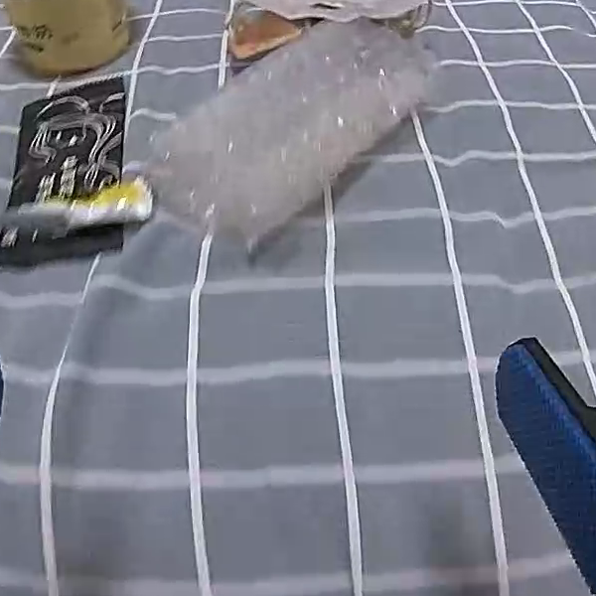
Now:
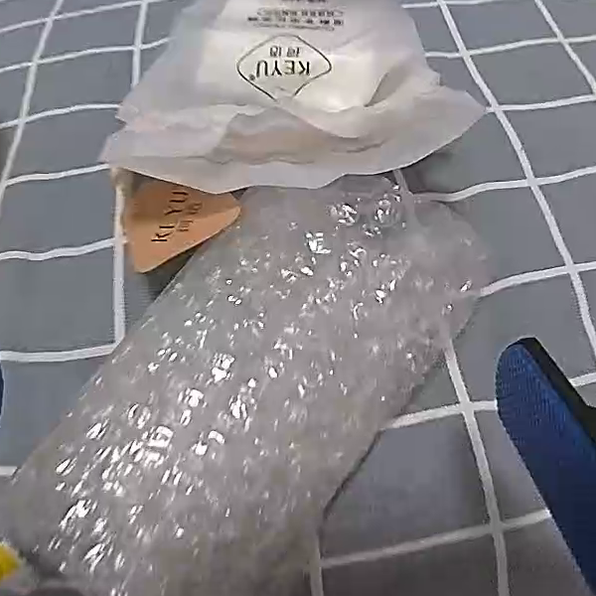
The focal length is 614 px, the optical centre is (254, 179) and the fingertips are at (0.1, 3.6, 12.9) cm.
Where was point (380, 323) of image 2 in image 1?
[374, 91]
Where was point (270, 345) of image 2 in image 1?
[310, 95]
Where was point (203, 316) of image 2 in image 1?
[276, 76]
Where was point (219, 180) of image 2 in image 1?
[292, 13]
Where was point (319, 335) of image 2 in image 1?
[338, 93]
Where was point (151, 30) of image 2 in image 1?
out of view
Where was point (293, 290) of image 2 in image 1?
[326, 69]
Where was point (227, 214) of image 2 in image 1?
[295, 33]
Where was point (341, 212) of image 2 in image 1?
[357, 40]
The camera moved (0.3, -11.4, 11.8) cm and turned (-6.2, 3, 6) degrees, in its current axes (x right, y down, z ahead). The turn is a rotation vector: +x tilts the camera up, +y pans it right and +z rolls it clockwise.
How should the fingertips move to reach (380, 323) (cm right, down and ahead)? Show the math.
Same point in image 1: (374, 91)
Lens distortion: small
With the camera's turn undone = (374, 91) rotated by (6.2, -3, -6) degrees = (330, 12)
Parallax in y = 12 - 323 = -311 px
Pixels from centre = 12 - 179 = -167 px
Depth = (focal length * move down - pixels from centre * move ahead) / parallax = (614 * (-11.4) - (-167) * 11.8) / (-311) = (-6999.6 - (-1970.6)) / (-311) = -5029 / (-311) = 16.2 cm
Right of the camera ≈ 3.5 cm
Down from the camera ≈ 3.9 cm
From the fingertips = (right, down, depth) - fingertips = (3.5, 3.9, 16.2) - (0.1, 3.6, 12.9) = (3.4, 0.3, 3.3) cm
If I closed now, would that point be between the fingertips? no
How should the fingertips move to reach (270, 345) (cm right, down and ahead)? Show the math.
Same point in image 1: (310, 95)
Lens distortion: small
With the camera's turn undone = (310, 95) rotated by (6.2, -3, -6) degrees = (266, 23)
Parallax in y = 23 - 345 = -322 px
Pixels from centre = 23 - 179 = -156 px
Depth = (focal length * move down - pixels from centre * move ahead) / parallax = (614 * (-11.4) - (-156) * 11.8) / (-322) = (-6999.6 - (-1840.8)) / (-322) = -5158.8 / (-322) = 16.0 cm
Right of the camera = (x - centre x) * depth / focal length = (270 - 254) * 16.0 / 614 = 0.4 cm
Down from the camera = (y - centre y) * depth / focal length = (345 - 179) * 16.0 / 614 = 4.3 cm
From the fingertips = (right, down, depth) - fingertips = (0.4, 4.3, 16.0) - (0.1, 3.6, 12.9) = (0.3, 0.7, 3.1) cm
If I closed now, would that point be between the fingertips? no
